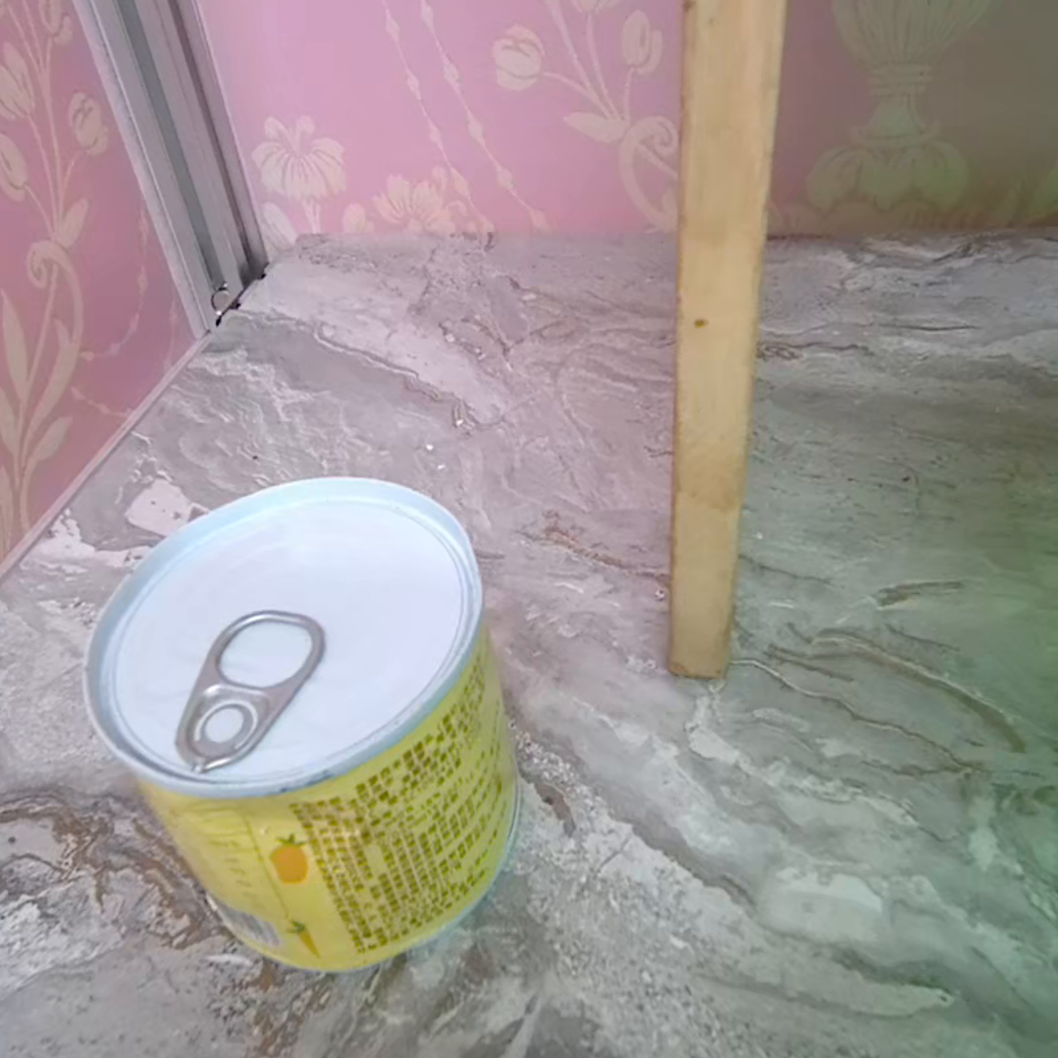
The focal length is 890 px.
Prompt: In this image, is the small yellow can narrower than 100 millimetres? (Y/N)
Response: Y

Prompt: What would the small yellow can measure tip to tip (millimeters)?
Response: Roughly 93 millimetres.

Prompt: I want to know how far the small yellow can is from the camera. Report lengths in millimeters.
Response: 157 millimetres or so.

